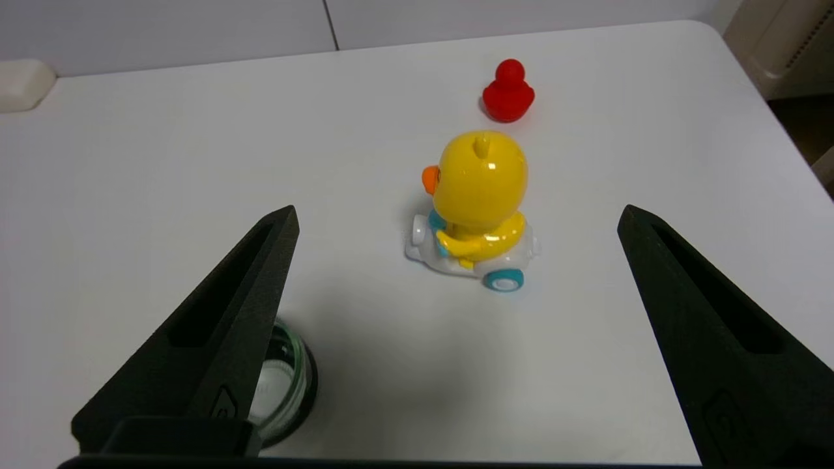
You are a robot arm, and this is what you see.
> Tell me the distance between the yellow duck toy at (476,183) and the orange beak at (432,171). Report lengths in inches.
1.5 inches
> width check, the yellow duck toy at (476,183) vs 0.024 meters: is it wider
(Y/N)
Y
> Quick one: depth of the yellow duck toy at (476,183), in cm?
21.5 centimeters
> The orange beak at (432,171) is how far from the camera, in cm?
24.6 centimeters
